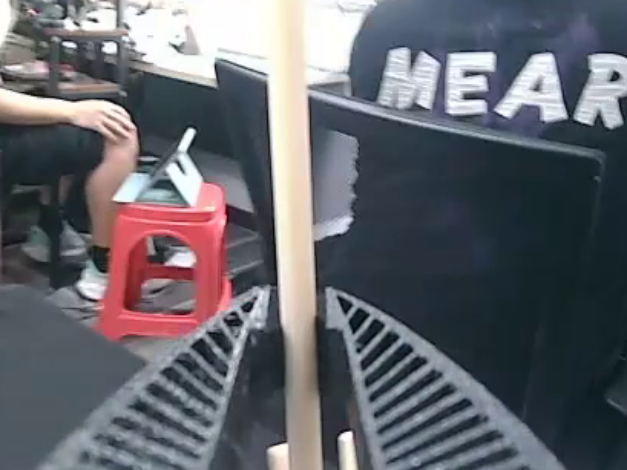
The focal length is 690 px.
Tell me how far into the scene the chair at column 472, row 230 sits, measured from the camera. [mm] 632
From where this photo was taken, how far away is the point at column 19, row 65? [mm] 1864
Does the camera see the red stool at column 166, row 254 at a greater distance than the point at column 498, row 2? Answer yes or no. Yes.
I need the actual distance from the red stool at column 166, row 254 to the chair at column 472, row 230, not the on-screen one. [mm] 1438
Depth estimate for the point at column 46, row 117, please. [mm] 1700
